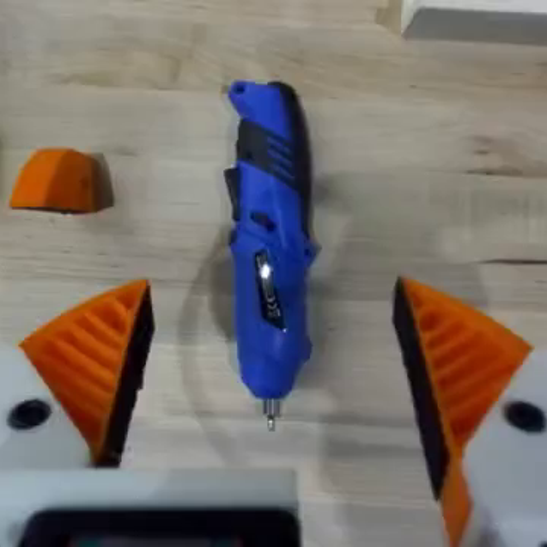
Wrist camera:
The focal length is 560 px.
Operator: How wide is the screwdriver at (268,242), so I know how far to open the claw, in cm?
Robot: 5.5
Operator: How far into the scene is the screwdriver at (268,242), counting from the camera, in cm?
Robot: 34.5
